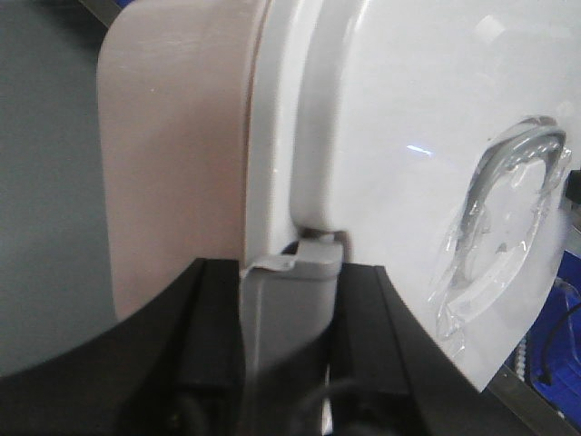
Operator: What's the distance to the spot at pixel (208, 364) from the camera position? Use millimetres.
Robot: Somewhere near 79 millimetres.
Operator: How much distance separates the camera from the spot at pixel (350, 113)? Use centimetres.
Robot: It's about 10.5 centimetres away.
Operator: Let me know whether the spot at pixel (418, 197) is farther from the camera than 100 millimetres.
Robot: Yes.
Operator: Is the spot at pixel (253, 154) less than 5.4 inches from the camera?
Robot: Yes.
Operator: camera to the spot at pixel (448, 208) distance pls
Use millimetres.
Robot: Looks like 171 millimetres.
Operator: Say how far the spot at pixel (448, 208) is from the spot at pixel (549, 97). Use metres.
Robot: Approximately 0.075 metres.
